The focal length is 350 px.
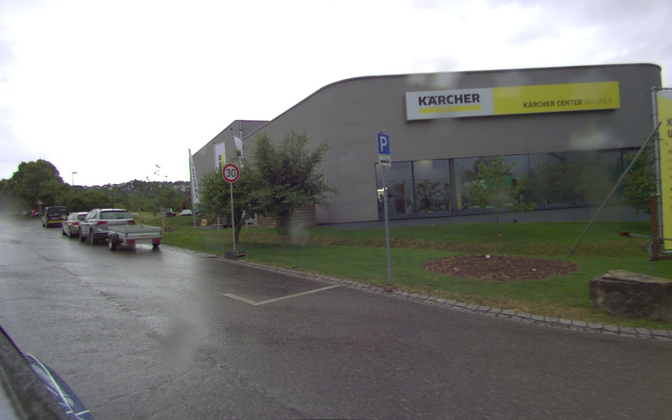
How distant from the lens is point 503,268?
26.9 feet

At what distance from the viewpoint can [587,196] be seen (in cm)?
1949

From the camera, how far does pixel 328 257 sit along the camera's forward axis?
33.8 ft

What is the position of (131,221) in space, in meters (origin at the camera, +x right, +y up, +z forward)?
(-9.71, -0.62, 17.05)

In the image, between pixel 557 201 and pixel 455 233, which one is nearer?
pixel 455 233

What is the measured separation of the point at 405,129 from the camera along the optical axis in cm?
680

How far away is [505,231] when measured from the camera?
51.3ft

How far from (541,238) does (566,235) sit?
148 cm

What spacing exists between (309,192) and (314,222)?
780cm

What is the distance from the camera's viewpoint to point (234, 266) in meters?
10.5

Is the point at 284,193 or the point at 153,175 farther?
the point at 153,175

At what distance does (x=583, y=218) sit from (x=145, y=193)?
24.4 metres

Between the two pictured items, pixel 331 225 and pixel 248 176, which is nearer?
pixel 248 176

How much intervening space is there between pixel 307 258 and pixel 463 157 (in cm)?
1253

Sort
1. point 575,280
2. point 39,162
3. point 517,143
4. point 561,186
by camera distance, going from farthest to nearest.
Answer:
1. point 39,162
2. point 561,186
3. point 517,143
4. point 575,280

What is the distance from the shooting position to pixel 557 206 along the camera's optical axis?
19.4m

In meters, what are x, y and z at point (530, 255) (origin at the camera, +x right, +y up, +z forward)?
(6.14, -1.39, 10.76)

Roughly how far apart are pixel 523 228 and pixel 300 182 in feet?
35.0

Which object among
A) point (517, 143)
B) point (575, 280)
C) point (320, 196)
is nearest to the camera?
point (575, 280)

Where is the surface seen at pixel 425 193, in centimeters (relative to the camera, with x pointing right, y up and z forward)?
(847, 131, 3109)

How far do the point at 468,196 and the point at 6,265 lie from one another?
16.5 metres

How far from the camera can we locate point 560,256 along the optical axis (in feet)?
34.6

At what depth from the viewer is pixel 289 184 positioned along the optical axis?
1272 centimetres
